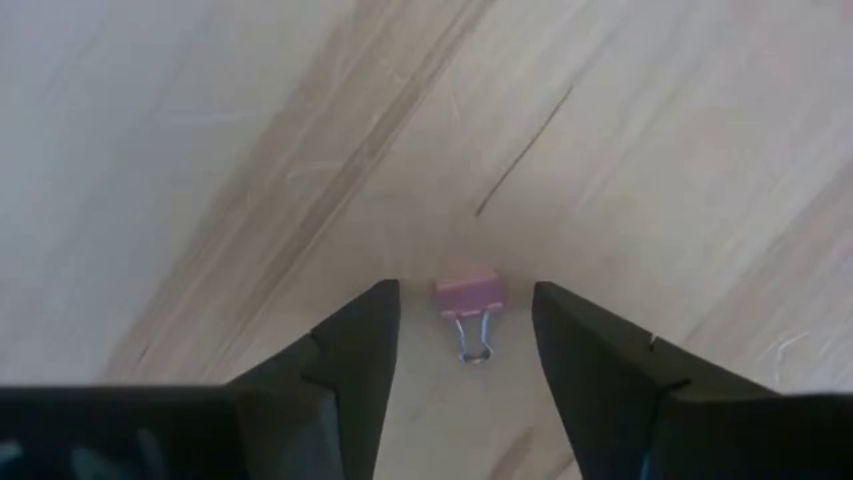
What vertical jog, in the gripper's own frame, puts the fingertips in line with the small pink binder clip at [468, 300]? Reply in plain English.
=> 6 mm up.
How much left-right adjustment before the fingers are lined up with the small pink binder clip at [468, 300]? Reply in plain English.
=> It comes to 1 mm to the left.
